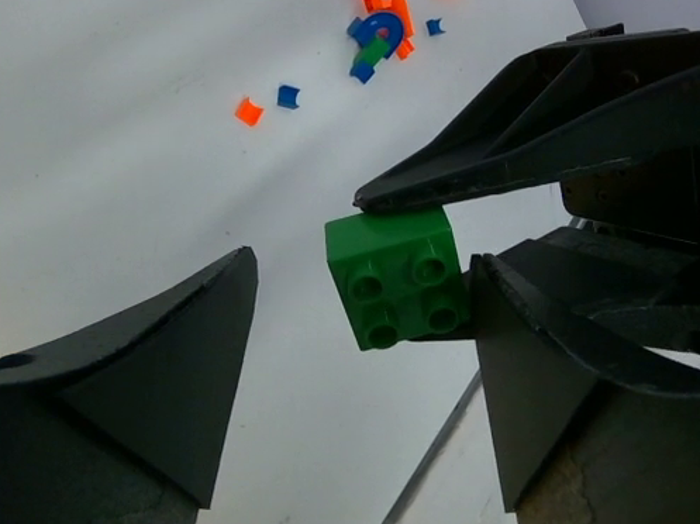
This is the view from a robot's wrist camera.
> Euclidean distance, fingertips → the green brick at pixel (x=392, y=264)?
I estimate 1.5 centimeters.
